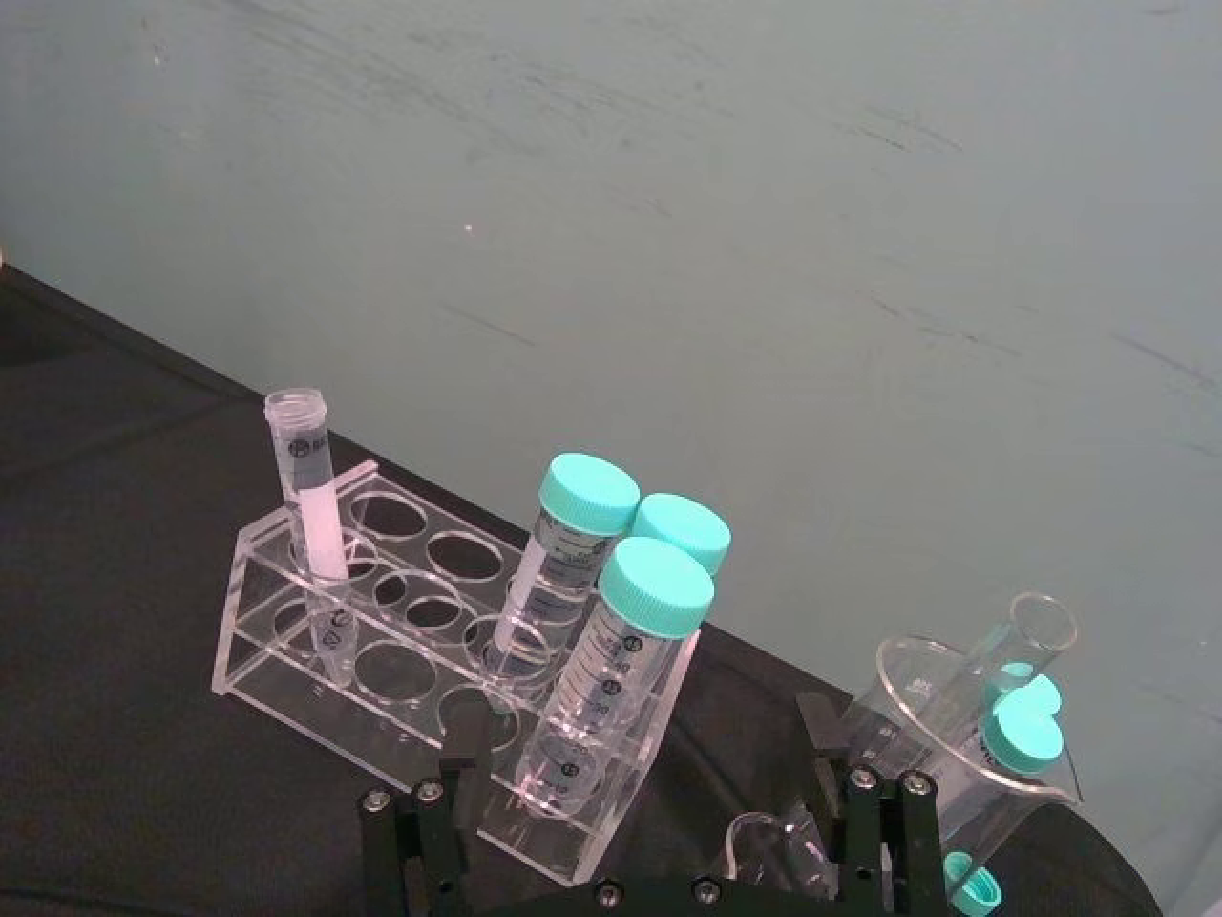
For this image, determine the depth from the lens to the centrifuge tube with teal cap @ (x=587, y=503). 9.9 inches from the camera.
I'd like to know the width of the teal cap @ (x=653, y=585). I'd put it at 1.4 inches.
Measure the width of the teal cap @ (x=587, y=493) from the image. 1.3 inches or so.
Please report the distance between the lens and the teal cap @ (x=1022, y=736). Around 9.7 inches.
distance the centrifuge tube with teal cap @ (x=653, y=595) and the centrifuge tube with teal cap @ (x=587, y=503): It comes to 1.5 inches.
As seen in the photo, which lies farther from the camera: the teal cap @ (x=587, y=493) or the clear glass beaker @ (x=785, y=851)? It would be the clear glass beaker.
